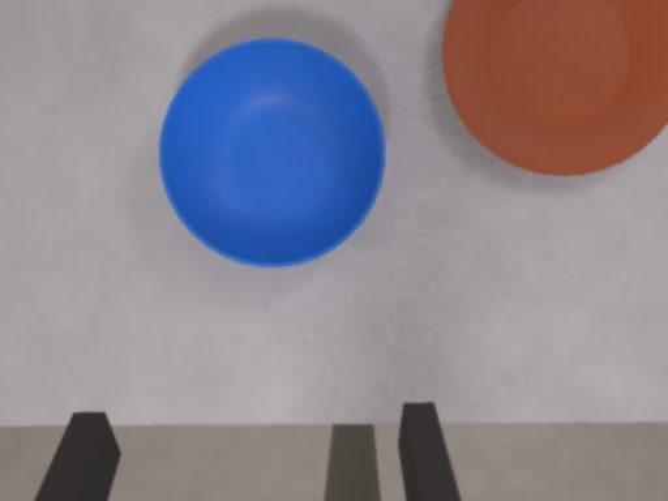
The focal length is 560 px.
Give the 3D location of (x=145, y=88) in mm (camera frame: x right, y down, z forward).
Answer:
(-148, -127, 441)

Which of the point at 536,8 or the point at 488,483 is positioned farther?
the point at 488,483

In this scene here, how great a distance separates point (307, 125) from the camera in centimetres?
43.3

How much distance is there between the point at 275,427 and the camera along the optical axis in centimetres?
134.8

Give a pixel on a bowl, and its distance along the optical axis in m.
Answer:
(272, 153), 0.435 m

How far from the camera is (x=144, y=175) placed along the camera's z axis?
0.44m

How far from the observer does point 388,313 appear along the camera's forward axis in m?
0.44

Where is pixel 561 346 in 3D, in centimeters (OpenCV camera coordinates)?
(17.6, 7.4, 43.6)

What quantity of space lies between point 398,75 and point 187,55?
0.541 feet

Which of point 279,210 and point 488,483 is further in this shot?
point 488,483

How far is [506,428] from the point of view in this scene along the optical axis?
132.7 centimetres

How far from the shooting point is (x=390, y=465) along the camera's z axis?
134.1cm

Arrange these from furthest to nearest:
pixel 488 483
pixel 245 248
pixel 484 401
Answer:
pixel 488 483 → pixel 484 401 → pixel 245 248

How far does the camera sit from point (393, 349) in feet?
1.45

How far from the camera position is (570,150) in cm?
41.8

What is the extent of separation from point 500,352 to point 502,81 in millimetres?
208

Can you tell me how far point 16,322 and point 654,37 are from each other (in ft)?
1.76

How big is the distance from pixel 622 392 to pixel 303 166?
303mm

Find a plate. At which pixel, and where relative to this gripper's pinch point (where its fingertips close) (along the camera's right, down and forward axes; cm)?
(559,78), offset (18.3, -16.0, 32.7)
